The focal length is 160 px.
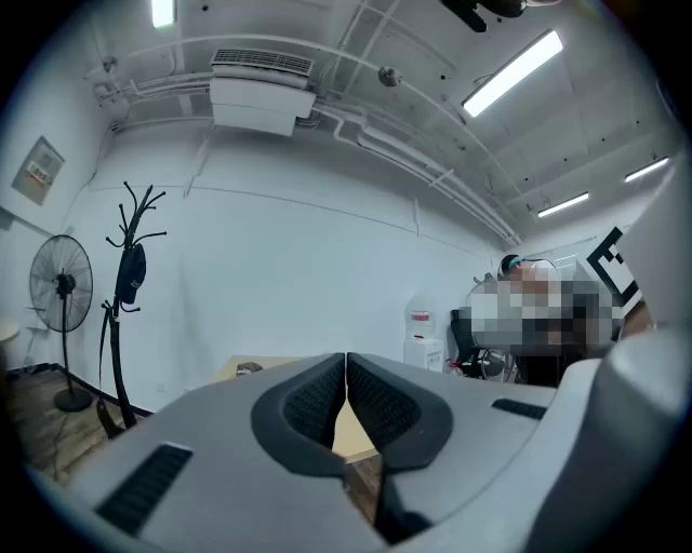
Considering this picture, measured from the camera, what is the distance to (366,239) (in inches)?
76.86

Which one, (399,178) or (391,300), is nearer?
(391,300)

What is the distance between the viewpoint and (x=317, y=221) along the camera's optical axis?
1735mm

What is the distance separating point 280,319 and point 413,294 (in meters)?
1.674

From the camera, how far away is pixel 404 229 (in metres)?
2.270

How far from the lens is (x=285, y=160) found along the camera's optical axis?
172.5cm

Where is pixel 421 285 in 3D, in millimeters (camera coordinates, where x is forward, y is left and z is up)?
(2205, -1054, -159)

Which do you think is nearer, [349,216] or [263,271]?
[263,271]

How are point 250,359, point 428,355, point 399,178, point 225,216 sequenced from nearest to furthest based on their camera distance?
point 250,359
point 225,216
point 428,355
point 399,178

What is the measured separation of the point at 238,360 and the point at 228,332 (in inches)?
11.36

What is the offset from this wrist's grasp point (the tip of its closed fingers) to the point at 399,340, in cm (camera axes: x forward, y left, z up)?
(179.7, -64.7, -77.6)

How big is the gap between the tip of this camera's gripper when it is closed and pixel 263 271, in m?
1.525

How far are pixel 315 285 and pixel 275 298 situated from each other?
401 millimetres

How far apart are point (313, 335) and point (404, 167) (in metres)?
2.417

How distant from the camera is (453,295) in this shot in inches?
98.59

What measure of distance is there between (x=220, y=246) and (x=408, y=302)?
2.216 meters

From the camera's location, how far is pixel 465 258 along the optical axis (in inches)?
112.83

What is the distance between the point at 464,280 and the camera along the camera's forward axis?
2.726 m

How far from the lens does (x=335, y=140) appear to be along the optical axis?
2.086m

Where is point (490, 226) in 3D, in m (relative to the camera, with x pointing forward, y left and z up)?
(3.057, -3.386, 1.144)

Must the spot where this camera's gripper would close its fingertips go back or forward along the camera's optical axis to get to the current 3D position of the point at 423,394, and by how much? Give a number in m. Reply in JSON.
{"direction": "back", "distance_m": 0.056}

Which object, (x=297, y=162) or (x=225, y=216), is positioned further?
(x=297, y=162)

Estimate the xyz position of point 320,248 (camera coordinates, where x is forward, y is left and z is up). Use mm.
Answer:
(1692, 277, 270)

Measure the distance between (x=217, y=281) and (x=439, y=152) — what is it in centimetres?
337.4

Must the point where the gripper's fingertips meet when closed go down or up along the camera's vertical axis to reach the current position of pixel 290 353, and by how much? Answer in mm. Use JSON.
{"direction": "down", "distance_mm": 677}

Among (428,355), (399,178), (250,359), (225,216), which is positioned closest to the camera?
(250,359)

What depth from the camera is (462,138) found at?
7.261 feet
